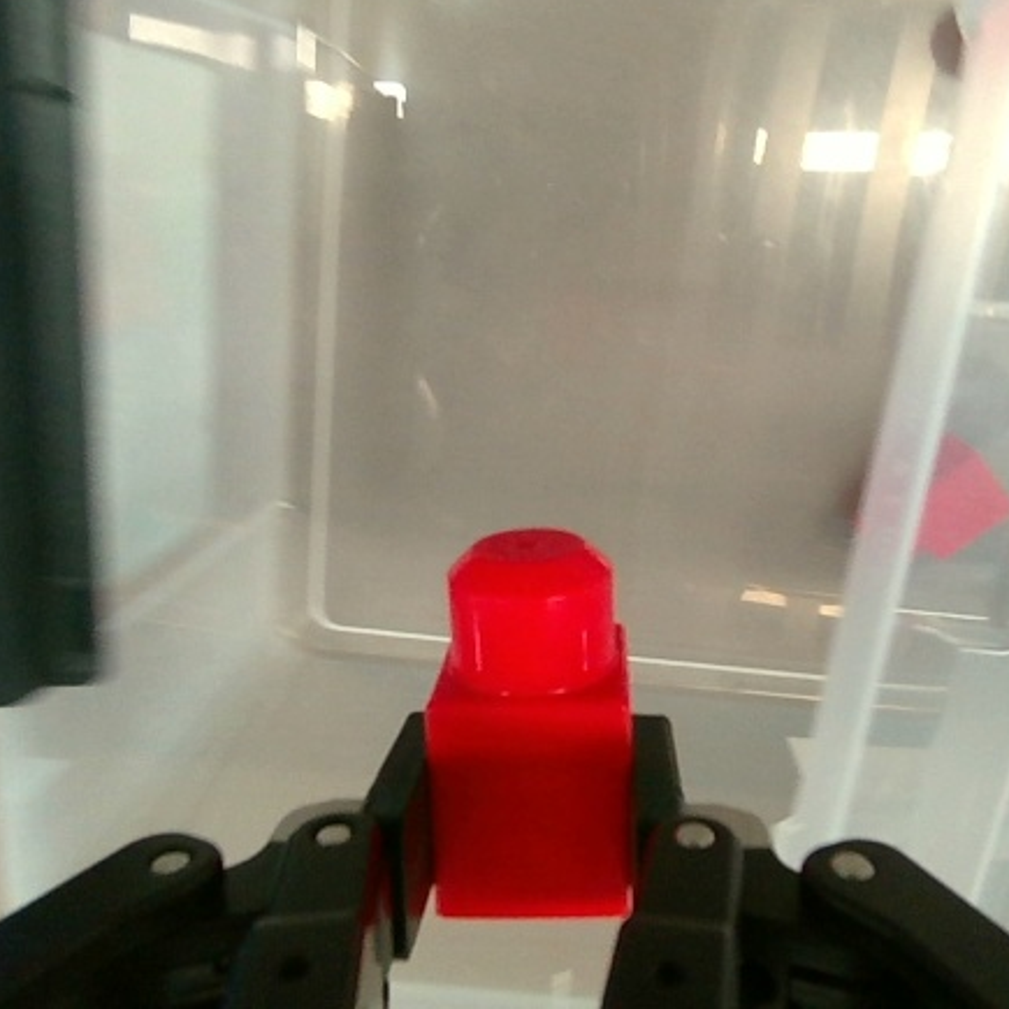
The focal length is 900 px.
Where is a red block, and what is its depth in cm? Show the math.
Position in the image: (530, 701)
Endpoints: (530, 530), (530, 917)
Size in pixels = 917 − 530 = 387 px
True size ≈ 6.2 cm
Depth = focal length × true size / size in pixels = 900 × 6.2 / 387 = 14.4 cm
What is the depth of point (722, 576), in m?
0.406
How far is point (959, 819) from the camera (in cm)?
25.8
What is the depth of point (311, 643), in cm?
41.5
